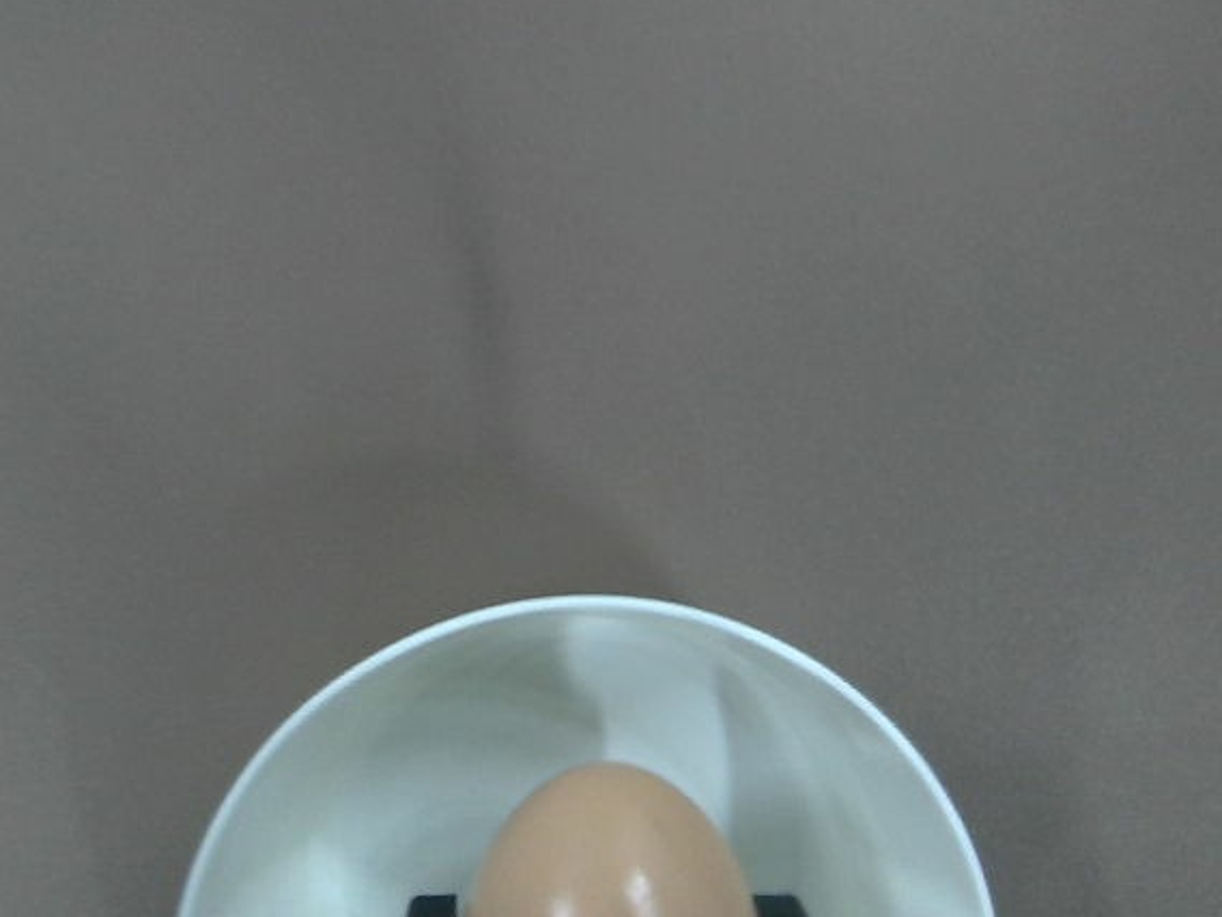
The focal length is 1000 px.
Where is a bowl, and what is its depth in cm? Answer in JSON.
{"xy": [384, 743], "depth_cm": 18.1}
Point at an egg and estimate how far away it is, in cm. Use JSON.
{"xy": [609, 849], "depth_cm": 14.0}
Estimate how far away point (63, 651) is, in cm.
18.8
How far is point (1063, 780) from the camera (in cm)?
19.4
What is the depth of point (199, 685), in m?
0.189
